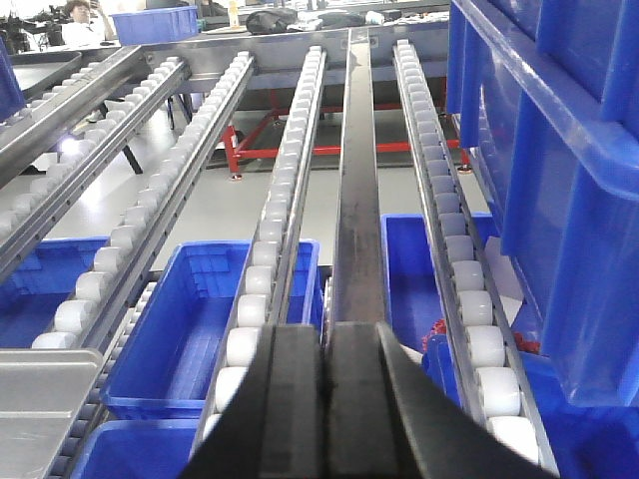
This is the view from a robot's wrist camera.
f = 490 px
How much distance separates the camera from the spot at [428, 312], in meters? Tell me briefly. The distance from the camera to the spot at [428, 312] is 1.032 meters.
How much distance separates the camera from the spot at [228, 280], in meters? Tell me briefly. The distance from the camera to the spot at [228, 280] is 1.132 meters.
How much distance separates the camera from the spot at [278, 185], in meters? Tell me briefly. The distance from the camera to the spot at [278, 185] is 0.515 meters.
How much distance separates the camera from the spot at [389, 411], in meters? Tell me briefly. The distance from the camera to the spot at [389, 411] is 0.086 meters.
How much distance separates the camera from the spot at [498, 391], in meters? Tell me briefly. The distance from the camera to the spot at [498, 391] is 0.328 meters.
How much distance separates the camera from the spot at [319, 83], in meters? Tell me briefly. The distance from the camera to the spot at [319, 83] is 0.906 meters.
